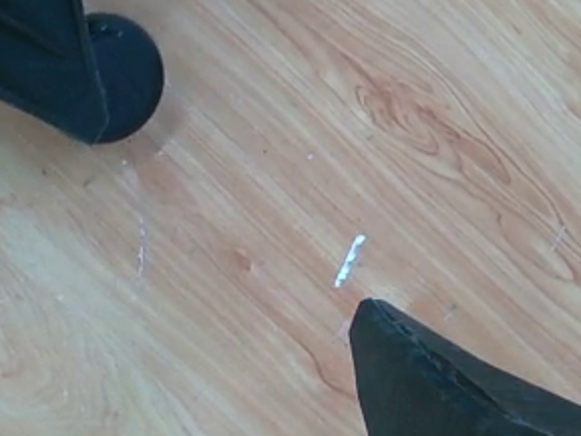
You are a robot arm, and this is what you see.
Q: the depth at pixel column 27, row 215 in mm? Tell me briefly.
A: Pixel column 27, row 215 has a depth from the camera of 302 mm.
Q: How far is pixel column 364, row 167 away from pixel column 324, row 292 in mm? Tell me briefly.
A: Pixel column 364, row 167 and pixel column 324, row 292 sit about 60 mm from each other.
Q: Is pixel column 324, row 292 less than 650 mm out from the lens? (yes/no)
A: Yes
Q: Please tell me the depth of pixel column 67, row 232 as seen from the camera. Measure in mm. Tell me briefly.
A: Measured from the camera, pixel column 67, row 232 is 306 mm away.
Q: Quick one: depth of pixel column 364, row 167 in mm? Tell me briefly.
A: Seen from the camera, pixel column 364, row 167 lies at a depth of 356 mm.
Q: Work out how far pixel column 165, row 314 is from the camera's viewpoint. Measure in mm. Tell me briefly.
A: Along the camera's viewing axis, pixel column 165, row 314 is 312 mm out.
